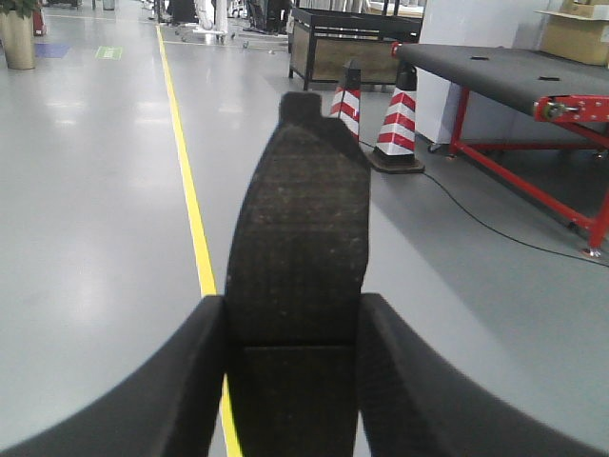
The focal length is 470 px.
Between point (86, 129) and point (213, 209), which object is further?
point (86, 129)

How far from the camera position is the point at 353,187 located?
13.7 cm

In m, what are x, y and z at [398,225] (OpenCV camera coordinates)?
(0.540, 0.081, 2.422)

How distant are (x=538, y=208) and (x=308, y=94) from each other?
301.2 centimetres

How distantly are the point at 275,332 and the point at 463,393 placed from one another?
0.178ft

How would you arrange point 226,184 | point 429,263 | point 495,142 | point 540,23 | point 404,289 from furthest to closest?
point 495,142 → point 540,23 → point 226,184 → point 429,263 → point 404,289

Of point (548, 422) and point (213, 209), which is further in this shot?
point (213, 209)

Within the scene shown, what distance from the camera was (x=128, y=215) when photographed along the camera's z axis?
2.218 metres

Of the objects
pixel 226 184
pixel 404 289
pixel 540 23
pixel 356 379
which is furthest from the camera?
pixel 540 23

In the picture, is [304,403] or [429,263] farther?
[429,263]

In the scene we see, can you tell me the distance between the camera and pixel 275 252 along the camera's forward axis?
12.2cm

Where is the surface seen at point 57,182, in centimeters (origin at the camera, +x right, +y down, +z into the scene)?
(-123.3, -14.3, 246.1)

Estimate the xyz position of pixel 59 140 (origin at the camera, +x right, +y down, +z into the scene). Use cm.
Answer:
(-148.0, -43.8, 297.9)

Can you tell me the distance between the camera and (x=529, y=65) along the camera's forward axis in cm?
251.5

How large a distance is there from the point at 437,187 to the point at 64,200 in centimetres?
211.7

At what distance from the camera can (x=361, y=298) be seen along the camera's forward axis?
0.121m

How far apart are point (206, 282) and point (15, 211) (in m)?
1.033

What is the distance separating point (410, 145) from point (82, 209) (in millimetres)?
2017

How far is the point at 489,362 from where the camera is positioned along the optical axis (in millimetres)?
1596

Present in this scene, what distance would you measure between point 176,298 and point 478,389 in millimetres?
1721

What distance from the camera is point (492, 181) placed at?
10.174 feet

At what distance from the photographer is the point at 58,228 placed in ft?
6.775

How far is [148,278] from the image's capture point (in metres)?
1.805
